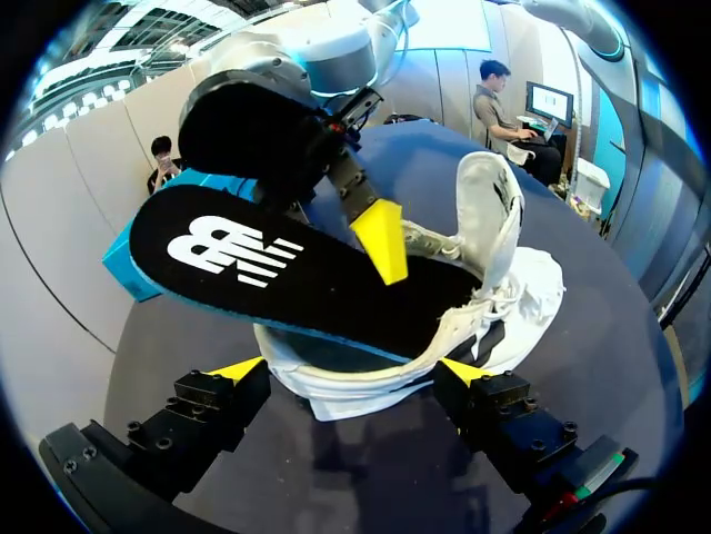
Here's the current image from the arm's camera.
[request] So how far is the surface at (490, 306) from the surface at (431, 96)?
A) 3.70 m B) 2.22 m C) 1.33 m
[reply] B) 2.22 m
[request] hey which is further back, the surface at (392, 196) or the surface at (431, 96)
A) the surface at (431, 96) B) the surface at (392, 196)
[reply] A) the surface at (431, 96)
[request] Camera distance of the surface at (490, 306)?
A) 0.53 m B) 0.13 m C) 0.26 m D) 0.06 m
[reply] B) 0.13 m
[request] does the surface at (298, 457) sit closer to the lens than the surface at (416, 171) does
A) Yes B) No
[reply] A) Yes
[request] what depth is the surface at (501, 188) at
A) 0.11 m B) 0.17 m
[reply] A) 0.11 m
